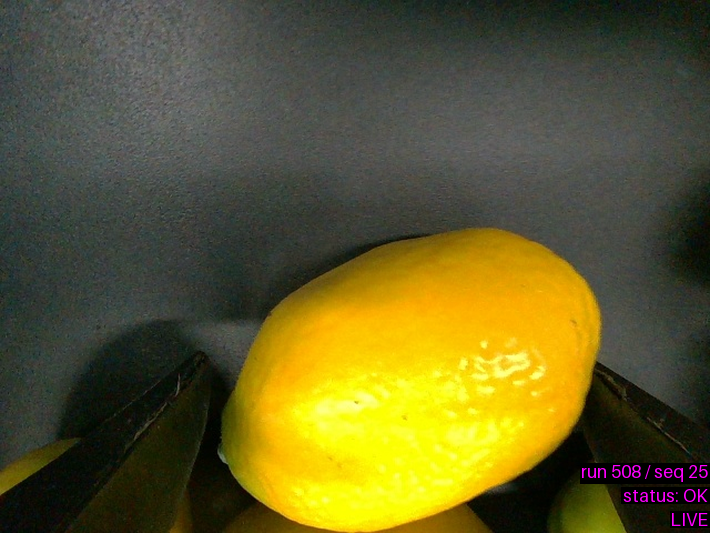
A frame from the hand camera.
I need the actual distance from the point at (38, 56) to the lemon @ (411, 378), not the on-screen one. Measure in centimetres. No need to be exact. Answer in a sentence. Between the point at (38, 56) and the lemon @ (411, 378), the distance is 11 centimeters.
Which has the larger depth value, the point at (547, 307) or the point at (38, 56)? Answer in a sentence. Of the point at (547, 307) and the point at (38, 56), the more distant from the viewpoint is the point at (38, 56).
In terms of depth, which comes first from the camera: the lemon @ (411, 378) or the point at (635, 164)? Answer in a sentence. In the depth comparison of the lemon @ (411, 378) and the point at (635, 164), the closer one is the lemon @ (411, 378).
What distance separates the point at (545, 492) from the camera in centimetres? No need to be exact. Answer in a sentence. The scene depth at the point at (545, 492) is 14 centimeters.
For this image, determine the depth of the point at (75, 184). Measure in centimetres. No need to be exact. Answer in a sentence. The depth of the point at (75, 184) is 11 centimeters.
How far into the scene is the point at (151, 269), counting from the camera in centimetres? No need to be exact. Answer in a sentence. From where the picture was taken, the point at (151, 269) is about 11 centimeters away.
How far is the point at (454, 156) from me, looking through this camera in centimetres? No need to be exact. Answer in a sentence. Judging by eye, the point at (454, 156) is 11 centimeters from the camera.
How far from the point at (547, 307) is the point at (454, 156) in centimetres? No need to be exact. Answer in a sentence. The distance separating the point at (454, 156) and the point at (547, 307) is roughly 5 centimeters.
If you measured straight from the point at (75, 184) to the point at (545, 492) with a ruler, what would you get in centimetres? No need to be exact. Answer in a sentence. The Euclidean distance from the point at (75, 184) to the point at (545, 492) measures 16 centimeters.
